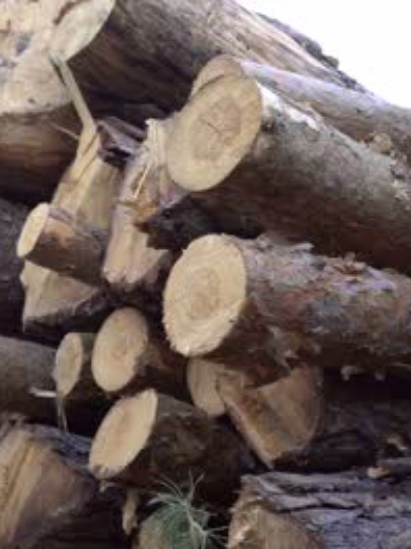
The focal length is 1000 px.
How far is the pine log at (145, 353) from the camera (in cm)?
316.6
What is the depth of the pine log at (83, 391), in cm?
349.2
